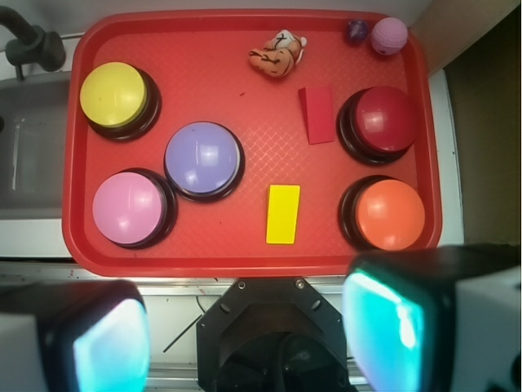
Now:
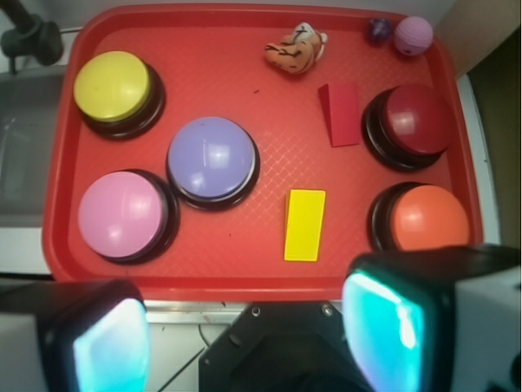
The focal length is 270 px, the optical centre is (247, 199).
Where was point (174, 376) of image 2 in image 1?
[177, 337]
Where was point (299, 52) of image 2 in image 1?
[278, 60]
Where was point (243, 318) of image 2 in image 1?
[231, 291]
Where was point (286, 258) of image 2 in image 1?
[268, 241]
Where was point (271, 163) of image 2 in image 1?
[255, 160]
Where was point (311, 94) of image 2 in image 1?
[291, 95]
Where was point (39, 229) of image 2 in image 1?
[58, 221]
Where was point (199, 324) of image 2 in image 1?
[196, 295]
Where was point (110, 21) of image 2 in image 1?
[107, 29]
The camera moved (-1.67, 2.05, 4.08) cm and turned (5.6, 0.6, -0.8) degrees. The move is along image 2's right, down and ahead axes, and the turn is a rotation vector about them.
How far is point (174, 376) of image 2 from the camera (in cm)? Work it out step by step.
Same point in image 1: (177, 337)
Lens distortion: too large to triangulate
Depth by eye ~ 23.1 cm
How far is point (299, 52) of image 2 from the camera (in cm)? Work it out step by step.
Same point in image 1: (278, 60)
Lens distortion: small
With the camera's turn undone = (278, 60) rotated by (-5.6, -0.6, 0.8) degrees = (276, 92)
Parallax in y = 92 - 52 = 40 px
Pixels from centre = 92 - 199 = -107 px
Depth = (focal length * move down - pixels from centre * move ahead) / parallax = (270 * 2.05 - (-107) * 4.08) / 40 = (553.5 - (-436.56)) / 40 = 990.06 / 40 = 24.8 cm
